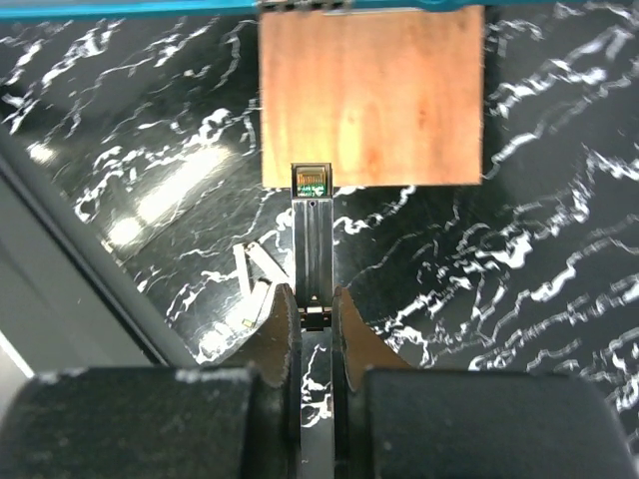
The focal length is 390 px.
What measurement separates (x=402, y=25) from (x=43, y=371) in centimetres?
43.4

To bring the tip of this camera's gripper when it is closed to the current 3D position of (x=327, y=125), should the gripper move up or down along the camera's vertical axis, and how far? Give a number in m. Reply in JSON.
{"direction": "up", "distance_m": 0.141}

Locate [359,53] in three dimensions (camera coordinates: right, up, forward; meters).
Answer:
(0.037, 0.192, 0.392)

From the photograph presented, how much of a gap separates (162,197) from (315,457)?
0.34m

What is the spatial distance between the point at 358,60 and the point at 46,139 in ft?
1.16

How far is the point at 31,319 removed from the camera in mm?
445

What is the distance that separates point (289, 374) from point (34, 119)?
50.4cm

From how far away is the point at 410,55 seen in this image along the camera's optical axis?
0.39 meters

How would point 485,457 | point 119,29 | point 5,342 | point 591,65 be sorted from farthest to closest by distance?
point 5,342
point 119,29
point 591,65
point 485,457

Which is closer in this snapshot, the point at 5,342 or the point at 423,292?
the point at 423,292

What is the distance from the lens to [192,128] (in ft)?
1.38

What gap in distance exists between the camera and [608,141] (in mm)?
396

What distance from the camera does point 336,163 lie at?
0.40 m

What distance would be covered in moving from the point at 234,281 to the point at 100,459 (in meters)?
0.41

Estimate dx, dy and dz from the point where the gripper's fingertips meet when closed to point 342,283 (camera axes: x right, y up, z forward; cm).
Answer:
(2.3, -2.4, 27.4)

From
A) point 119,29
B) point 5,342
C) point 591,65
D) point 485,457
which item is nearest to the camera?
point 485,457

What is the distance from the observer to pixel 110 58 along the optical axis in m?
0.42

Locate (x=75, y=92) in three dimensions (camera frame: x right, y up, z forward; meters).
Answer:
(-0.273, 0.167, 0.425)

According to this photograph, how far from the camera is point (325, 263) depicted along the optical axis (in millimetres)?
132

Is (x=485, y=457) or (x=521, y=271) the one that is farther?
(x=521, y=271)

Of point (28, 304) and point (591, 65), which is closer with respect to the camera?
point (591, 65)

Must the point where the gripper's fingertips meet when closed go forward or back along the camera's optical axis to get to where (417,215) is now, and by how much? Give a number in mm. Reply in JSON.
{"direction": "forward", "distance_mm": 264}

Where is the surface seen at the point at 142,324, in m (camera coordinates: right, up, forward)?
(-0.207, -0.093, 0.446)

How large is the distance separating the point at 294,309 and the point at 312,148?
30.9 cm

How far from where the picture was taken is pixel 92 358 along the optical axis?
44.4 cm

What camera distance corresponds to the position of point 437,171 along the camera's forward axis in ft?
1.30

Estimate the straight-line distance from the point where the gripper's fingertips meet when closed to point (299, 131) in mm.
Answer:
287
